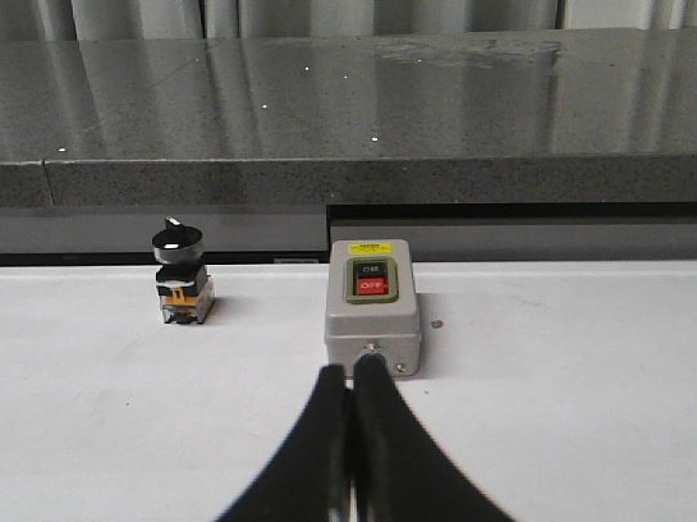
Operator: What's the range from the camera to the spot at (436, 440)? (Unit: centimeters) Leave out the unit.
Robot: 35.4
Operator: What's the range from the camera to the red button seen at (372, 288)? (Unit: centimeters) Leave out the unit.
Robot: 39.5
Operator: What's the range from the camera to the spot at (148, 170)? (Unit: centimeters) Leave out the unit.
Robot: 49.4
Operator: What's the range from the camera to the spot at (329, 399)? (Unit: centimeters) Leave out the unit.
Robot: 9.6
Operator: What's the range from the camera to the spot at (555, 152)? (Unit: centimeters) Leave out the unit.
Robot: 48.2
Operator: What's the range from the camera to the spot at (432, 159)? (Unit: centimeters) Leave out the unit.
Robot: 48.2
